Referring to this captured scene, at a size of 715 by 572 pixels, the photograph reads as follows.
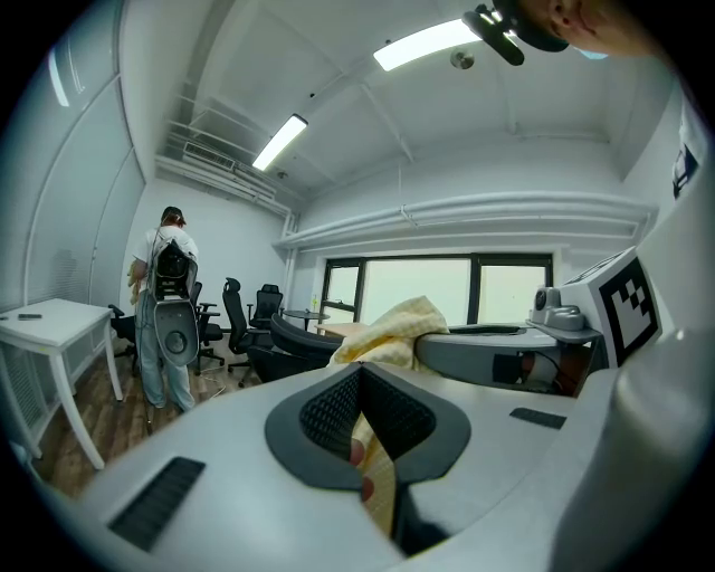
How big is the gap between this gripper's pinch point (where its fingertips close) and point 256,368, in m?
0.610

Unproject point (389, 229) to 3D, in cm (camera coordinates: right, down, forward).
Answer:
(43.6, -77.6, 233.8)

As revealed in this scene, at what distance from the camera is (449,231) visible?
1915 mm

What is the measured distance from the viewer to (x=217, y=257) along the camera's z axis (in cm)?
282.2

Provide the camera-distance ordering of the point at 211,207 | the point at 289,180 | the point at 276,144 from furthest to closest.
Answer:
the point at 289,180, the point at 211,207, the point at 276,144

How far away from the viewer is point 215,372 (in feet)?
5.453

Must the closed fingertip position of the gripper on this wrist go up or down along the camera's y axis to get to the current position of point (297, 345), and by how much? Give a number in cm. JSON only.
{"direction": "down", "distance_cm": 9.3}

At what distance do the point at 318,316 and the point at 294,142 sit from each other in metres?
3.122

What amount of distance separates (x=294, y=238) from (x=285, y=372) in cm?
314.1

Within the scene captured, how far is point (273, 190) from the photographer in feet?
10.750

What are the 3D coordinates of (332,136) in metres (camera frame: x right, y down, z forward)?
(-0.433, -2.392, 2.217)

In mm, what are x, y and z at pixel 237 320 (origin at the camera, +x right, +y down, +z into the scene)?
(-1461, 441, 1749)

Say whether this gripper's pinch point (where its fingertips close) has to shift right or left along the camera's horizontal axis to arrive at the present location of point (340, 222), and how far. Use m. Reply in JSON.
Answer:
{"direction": "left", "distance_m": 0.274}

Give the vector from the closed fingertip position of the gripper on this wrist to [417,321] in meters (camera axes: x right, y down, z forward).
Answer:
(0.045, -0.019, 0.036)

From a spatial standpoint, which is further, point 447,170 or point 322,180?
point 322,180

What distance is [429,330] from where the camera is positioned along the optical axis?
14.5 cm

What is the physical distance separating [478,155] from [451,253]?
145.3 centimetres

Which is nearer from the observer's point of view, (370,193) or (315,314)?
(370,193)

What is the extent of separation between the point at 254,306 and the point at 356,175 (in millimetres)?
3568

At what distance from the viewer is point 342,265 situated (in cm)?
350.3

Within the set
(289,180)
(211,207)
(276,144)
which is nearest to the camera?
(276,144)

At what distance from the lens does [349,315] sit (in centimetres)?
320.5

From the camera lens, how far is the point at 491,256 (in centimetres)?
185.7

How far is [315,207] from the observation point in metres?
3.730

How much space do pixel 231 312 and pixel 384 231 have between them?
232.5cm

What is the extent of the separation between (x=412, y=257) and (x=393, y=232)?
0.509 meters

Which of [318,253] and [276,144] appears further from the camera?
[318,253]
